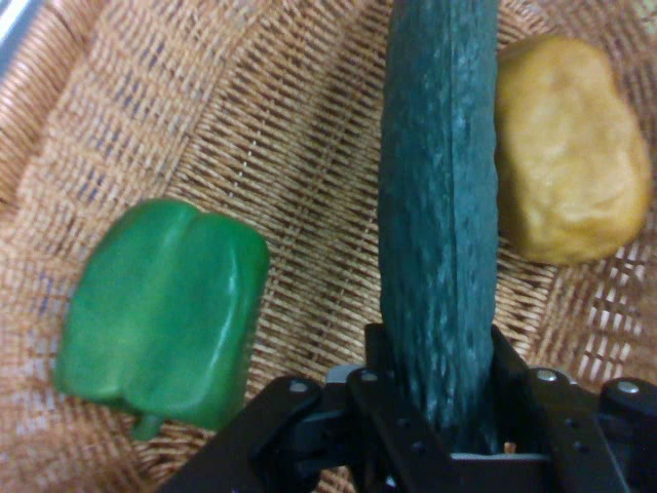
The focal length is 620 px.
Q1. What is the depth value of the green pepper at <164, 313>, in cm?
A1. Approximately 20.4cm.

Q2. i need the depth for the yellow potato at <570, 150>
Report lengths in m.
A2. Estimated at 0.227m.

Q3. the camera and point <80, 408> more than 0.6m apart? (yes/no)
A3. No.

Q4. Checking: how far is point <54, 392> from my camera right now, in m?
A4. Somewhere near 0.252m.

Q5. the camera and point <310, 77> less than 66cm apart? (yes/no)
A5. Yes.

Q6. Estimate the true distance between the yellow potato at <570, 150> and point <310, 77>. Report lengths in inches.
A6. Close to 4.8in.

